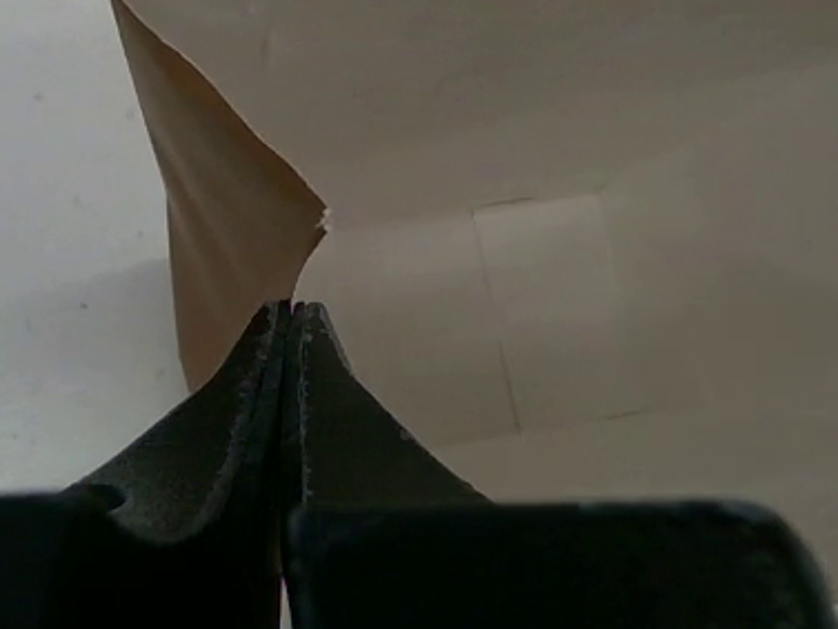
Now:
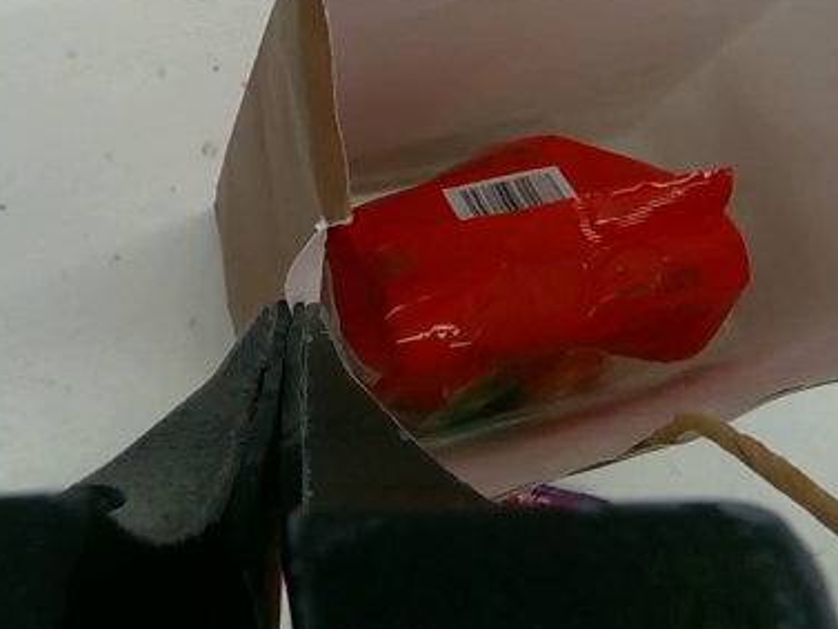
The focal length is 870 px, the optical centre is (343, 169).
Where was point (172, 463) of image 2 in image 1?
on the gripper
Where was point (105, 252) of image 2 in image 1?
[71, 300]
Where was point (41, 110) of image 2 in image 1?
[6, 154]
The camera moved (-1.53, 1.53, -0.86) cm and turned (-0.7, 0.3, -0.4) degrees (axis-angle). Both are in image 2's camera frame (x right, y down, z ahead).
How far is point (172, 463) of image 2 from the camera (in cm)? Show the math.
In image 1: it moves with the camera, so can't triangulate
Depth ≈ 8.3 cm
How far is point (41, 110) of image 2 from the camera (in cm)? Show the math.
In image 1: (6, 154)
Lens distortion: small
Without the rotation = (6, 154) rotated by (0.7, -0.3, 0.4) degrees = (1, 141)
Disparity in x = 1 - 41 = -40 px
Pixels from centre = 1 - 343 = -342 px
Depth = (focal length · move right - pixels from centre · move ahead) / disparity = (870 · (-1.53) - (-342) · (-0.86)) / (-40) = (-1331.1 - 294.12) / (-40) = -1625.22 / (-40) = 40.6 cm
